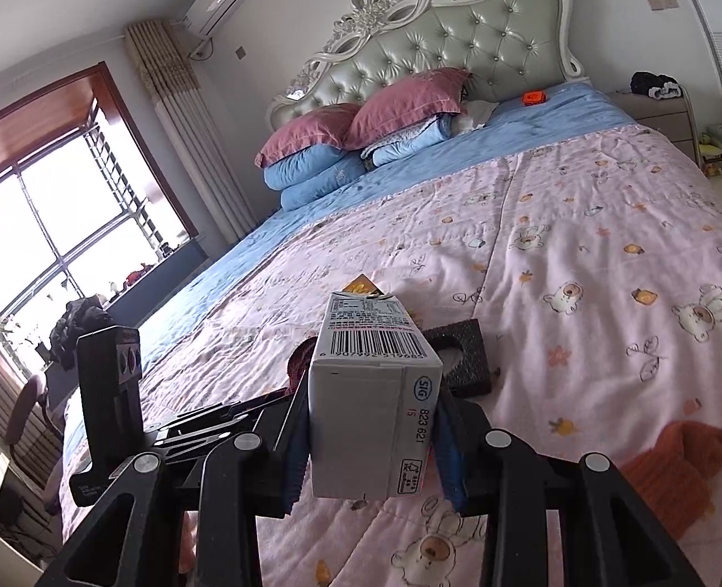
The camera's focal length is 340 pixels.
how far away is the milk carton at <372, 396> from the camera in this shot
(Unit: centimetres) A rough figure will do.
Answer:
9
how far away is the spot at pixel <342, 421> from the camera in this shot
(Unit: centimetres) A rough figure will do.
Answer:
9
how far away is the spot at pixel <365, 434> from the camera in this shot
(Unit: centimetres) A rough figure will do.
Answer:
9
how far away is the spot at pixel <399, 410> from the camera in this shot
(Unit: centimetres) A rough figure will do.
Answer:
9
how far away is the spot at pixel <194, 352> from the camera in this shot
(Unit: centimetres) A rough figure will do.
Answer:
62
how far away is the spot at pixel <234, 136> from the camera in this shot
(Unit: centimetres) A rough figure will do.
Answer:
236
